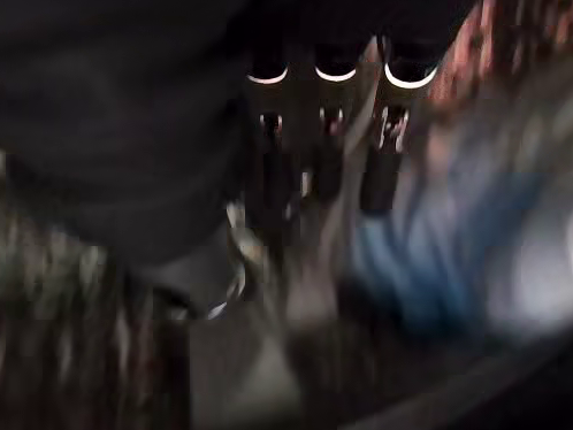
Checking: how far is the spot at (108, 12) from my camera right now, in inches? 1.8 in
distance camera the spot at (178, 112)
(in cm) 6.6 cm
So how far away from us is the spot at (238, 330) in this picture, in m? 0.164 m
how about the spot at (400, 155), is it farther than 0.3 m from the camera nope
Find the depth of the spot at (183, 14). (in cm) 5.1 cm
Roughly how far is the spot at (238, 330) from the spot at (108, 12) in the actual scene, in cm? 14.2 cm
